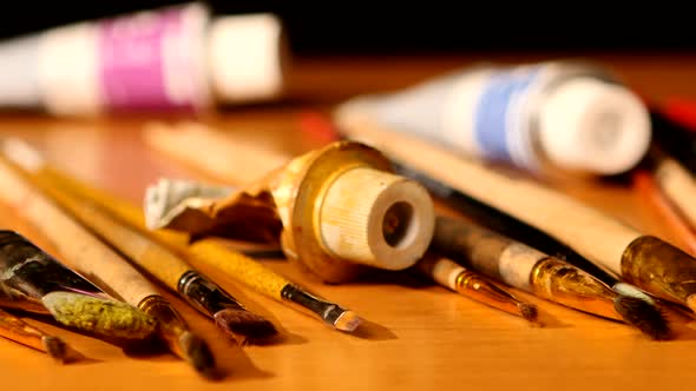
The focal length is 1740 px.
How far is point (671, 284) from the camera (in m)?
0.263
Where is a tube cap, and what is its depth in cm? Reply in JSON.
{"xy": [376, 219], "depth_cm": 27.5}
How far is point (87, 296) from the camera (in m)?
0.260
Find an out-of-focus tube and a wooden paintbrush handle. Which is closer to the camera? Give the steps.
Out-of-focus tube: pixel (520, 116), depth ≈ 35.6 cm
Wooden paintbrush handle: pixel (506, 193), depth ≈ 31.5 cm
Depths: 31.5 < 35.6
Closer to the camera: wooden paintbrush handle
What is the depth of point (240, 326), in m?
0.260
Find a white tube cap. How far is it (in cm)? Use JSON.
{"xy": [593, 127], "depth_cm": 34.3}
